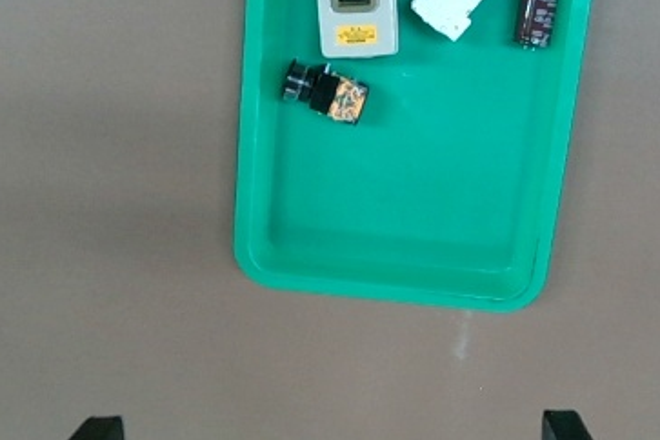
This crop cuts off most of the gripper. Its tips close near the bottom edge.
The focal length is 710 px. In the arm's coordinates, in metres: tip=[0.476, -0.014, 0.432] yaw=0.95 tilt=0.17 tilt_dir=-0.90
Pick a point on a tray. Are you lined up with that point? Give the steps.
Tray: pixel (426, 202)
Spot straight below the gripper: (393, 105)
Offset right in the image ≈ 0.027 m
Offset up in the image ≈ -0.085 m
Image right, in the arm's axes = (cos(yaw), sin(yaw)) = (cos(0.95), sin(0.95)) = (0.582, 0.813)
Image up, in the arm's axes = (-sin(yaw), cos(yaw)) = (-0.813, 0.582)
Move = offset right · image right + offset up · image up = 0.027 · (0.582, 0.813) + (-0.085) · (-0.813, 0.582) = (0.085, -0.028) m
New position = tip + move = (0.476, -0.014) + (0.085, -0.028) = (0.561, -0.042) m
Length of the move = √(0.085² + (-0.028)²) = 0.089 m
Lined up (within 0.02 m)? 0.089 ≥ 0.02, so no
